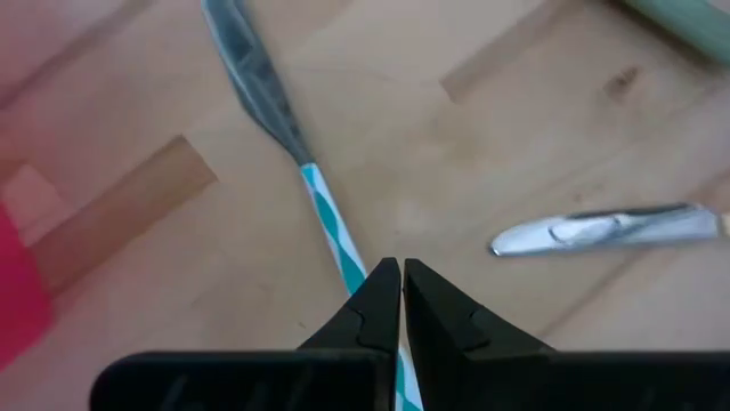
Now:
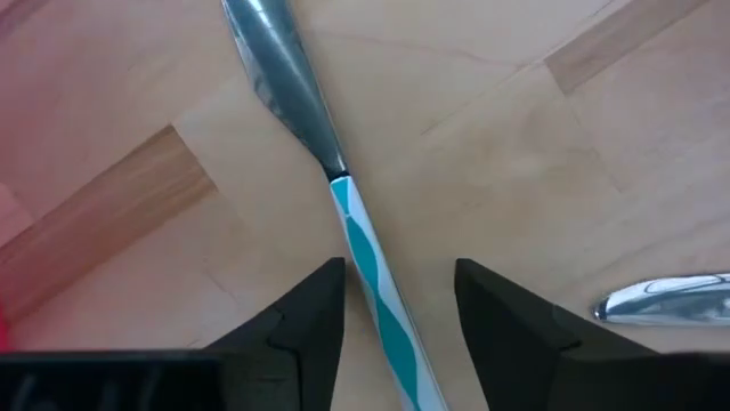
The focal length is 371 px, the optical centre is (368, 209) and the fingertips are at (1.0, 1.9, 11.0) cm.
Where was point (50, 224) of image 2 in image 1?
[86, 214]
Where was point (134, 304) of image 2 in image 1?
[153, 273]
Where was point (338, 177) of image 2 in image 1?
[305, 164]
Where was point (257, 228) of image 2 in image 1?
[248, 207]
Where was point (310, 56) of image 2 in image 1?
[282, 82]
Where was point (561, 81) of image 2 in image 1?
[452, 94]
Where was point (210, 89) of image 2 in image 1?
[210, 108]
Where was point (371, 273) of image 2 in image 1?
[333, 230]
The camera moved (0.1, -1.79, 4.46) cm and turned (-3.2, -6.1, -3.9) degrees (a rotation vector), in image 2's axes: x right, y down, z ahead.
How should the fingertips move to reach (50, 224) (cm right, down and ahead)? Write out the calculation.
Match in image 1: (86, 214)
Lens distortion: small
Corrected for the turn = (86, 214) rotated by (3.2, 6.1, 3.9) degrees = (144, 177)
Disparity in x = 144 - 50 = 94 px
Pixels from centre = 144 - 368 = -224 px
Depth = (focal length * move right - pixels from centre * move ahead) / disparity = (371 * 0.1 - (-224) * 4.46) / 94 = (37.1 - (-999.04)) / 94 = 1036.14 / 94 = 11.0 cm
Right of the camera = (x - centre x) * depth / focal length = (50 - 368) * 11.0 / 371 = -9.4 cm
Down from the camera = (y - centre y) * depth / focal length = (224 - 209) * 11.0 / 371 = 0.4 cm
Offset = (right, down, depth) - fingertips = (-9.4, 0.4, 11.0) - (1.0, 1.9, 11.0) = (-10.4, -1.5, 0.0) cm
Would closing now pinch that exact spot? no
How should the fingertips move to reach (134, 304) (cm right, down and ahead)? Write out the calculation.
Match in image 1: (153, 273)
Lens distortion: small
Corrected for the turn = (153, 273) rotated by (3.2, 6.1, 3.9) degrees = (201, 236)
Disparity in y = 236 - 304 = -68 px
Pixels from centre = 236 - 209 = 27 px
Depth = (focal length * move down - pixels from centre * move ahead) / disparity = (371 * (-1.79) - 27 * 4.46) / (-68) = (-664.09 - 120.42) / (-68) = -784.51 / (-68) = 11.5 cm
Right of the camera ≈ -7.4 cm
Down from the camera ≈ 3.0 cm
Offset = (right, down, depth) - fingertips = (-7.4, 3.0, 11.5) - (1.0, 1.9, 11.0) = (-8.4, 1.1, 0.5) cm
Would closing now pinch that exact spot? no
